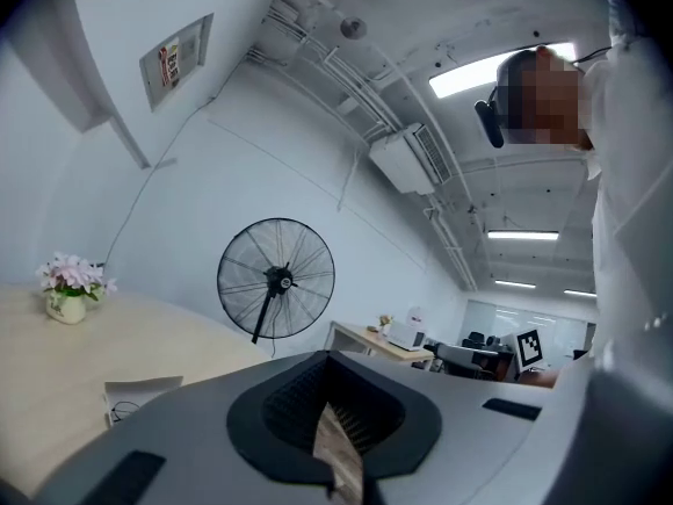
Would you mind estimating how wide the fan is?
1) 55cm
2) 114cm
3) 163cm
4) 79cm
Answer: 4
